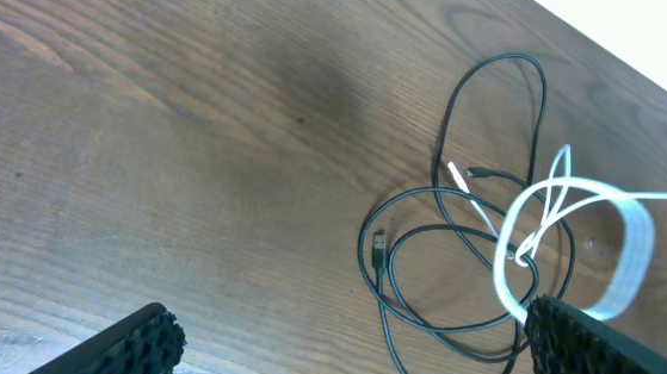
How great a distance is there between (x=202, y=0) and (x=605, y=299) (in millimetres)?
544

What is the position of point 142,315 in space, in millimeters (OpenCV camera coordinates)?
(-41, 28, 85)

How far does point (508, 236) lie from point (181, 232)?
1.067 ft

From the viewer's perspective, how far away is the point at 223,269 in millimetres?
307

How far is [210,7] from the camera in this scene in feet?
1.14

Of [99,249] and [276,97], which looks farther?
[276,97]

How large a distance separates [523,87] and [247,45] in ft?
1.09

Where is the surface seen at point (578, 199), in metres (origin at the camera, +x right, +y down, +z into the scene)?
(0.303, 0.016, 0.463)

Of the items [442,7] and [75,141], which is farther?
[442,7]

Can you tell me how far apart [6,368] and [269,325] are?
0.541 feet

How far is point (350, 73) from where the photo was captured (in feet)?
1.26

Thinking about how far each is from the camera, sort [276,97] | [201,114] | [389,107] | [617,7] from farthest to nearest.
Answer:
[617,7] → [389,107] → [276,97] → [201,114]

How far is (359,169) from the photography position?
366 millimetres

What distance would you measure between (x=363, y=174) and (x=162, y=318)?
0.29 metres

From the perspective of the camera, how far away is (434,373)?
35.1 centimetres

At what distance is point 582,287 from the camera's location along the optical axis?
0.44 meters

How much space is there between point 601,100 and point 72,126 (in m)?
0.62

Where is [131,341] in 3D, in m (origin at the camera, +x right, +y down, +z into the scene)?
(-0.041, 0.031, 0.080)

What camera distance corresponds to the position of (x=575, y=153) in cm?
47.8

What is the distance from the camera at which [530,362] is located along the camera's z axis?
39.1 cm

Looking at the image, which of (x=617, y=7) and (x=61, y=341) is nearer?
(x=61, y=341)

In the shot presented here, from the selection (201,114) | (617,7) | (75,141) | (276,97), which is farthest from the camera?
(617,7)

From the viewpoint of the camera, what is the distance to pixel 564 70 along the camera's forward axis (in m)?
0.51
